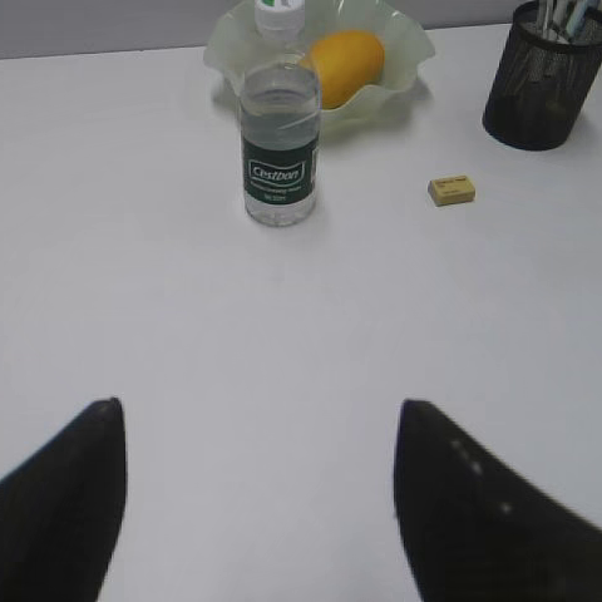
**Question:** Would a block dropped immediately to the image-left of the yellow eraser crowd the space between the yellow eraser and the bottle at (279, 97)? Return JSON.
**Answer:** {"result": "yes"}

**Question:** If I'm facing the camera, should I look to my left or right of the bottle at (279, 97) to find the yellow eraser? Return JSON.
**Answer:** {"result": "left"}

